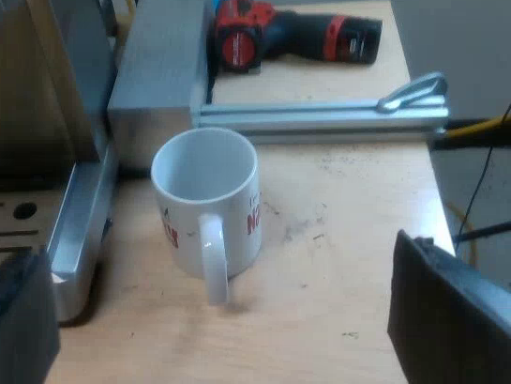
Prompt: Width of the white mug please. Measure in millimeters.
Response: 75

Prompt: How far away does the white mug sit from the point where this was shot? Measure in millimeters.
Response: 403

